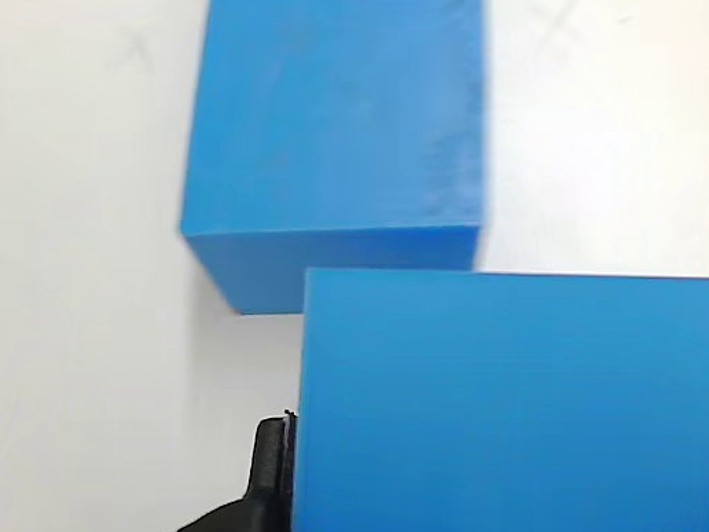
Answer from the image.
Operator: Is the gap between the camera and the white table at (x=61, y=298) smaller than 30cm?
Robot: yes
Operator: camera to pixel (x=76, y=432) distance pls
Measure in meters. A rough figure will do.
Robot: Roughly 0.18m.
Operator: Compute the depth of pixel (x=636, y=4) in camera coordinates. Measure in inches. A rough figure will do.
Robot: I'd say 8in.
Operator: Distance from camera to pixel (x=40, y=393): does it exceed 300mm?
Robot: no
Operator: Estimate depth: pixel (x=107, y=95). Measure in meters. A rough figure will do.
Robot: I'd estimate 0.20m.
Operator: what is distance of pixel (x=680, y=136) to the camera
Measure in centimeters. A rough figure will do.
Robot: Roughly 19cm.
